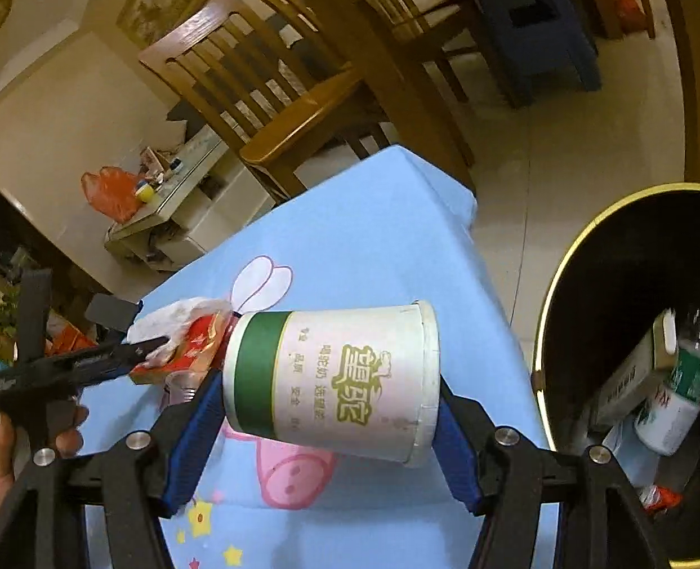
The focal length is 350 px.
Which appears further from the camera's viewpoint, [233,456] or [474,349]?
[233,456]

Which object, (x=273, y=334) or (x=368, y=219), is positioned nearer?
(x=273, y=334)

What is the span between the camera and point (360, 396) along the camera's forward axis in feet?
0.311

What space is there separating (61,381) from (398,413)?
0.237 m

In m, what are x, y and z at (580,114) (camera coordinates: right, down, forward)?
(0.795, -0.560, 0.869)

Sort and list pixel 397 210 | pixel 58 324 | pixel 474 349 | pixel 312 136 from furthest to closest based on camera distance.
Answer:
pixel 58 324 → pixel 312 136 → pixel 397 210 → pixel 474 349

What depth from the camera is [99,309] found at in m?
0.475

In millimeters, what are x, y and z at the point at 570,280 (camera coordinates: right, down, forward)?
(146, -2, 194)

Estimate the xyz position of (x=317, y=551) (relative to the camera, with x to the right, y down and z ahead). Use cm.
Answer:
(-1.2, 13.0, 13.1)

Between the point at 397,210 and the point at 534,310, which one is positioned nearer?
the point at 397,210

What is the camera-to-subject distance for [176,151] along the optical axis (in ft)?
9.562

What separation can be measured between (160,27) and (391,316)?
11.689ft

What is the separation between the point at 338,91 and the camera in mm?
782

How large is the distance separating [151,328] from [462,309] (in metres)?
0.266

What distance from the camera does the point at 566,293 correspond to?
0.632ft

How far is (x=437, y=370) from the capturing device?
9.3 centimetres

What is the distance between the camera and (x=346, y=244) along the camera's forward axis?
28.9 cm

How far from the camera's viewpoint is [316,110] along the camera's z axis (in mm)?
761

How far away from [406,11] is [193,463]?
194.7 centimetres

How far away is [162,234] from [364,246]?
169.7cm

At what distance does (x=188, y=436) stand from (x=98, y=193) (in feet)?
7.190

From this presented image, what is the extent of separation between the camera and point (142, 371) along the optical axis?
263 millimetres

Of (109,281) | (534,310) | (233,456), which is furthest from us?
(109,281)
